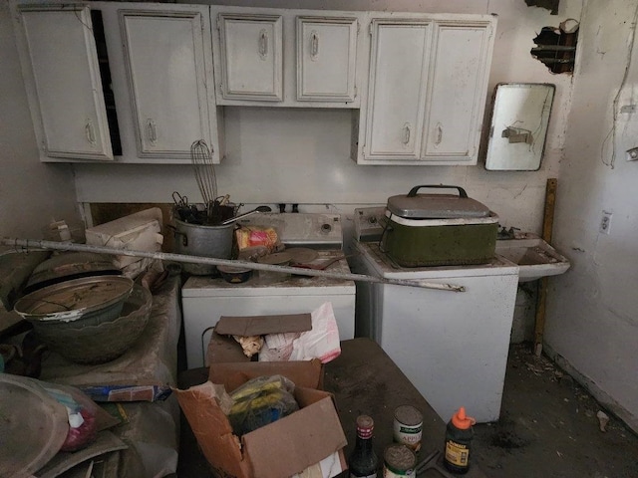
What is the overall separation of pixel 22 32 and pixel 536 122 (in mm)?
2924

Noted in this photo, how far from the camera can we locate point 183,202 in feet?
6.64

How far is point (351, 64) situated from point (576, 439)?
2.35 metres

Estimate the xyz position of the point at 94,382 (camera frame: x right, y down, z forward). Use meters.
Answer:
(-0.66, 0.42, 1.09)

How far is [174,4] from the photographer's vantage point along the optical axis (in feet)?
5.97

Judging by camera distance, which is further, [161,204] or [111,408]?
[161,204]

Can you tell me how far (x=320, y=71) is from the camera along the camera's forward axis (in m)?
1.95

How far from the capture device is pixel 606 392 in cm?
219

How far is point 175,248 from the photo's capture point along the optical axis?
187 centimetres

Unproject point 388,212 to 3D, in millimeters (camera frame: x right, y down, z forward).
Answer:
(374, -143, 2012)

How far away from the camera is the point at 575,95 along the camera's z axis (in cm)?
240

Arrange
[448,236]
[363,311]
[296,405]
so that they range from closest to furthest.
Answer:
[296,405]
[448,236]
[363,311]

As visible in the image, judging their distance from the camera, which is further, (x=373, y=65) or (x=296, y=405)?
(x=373, y=65)

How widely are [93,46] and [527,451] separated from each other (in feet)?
9.77

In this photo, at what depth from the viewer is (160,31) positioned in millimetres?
1824

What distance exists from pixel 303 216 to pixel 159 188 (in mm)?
941

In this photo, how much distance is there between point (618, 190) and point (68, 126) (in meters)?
2.98

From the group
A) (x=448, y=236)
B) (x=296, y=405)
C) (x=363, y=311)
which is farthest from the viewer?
(x=363, y=311)

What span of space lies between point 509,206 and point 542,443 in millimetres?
1472

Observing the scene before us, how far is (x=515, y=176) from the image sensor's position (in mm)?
2564

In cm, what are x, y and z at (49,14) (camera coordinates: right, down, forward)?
(-126, -105, 174)

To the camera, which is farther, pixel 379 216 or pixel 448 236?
pixel 379 216

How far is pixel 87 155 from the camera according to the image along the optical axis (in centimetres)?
194
